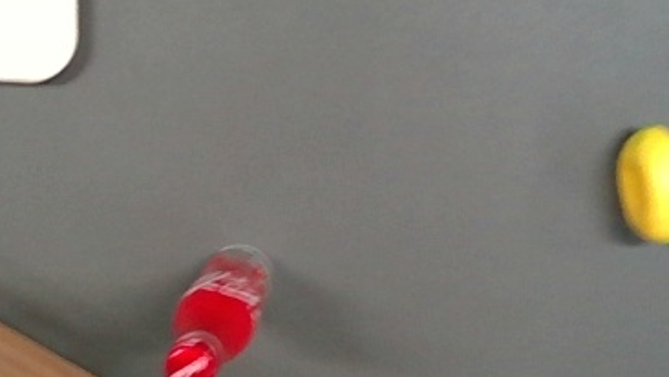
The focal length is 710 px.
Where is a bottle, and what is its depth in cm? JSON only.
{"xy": [218, 317], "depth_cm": 42.6}
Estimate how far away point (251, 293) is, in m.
0.47
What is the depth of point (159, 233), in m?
0.55
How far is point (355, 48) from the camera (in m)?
0.53
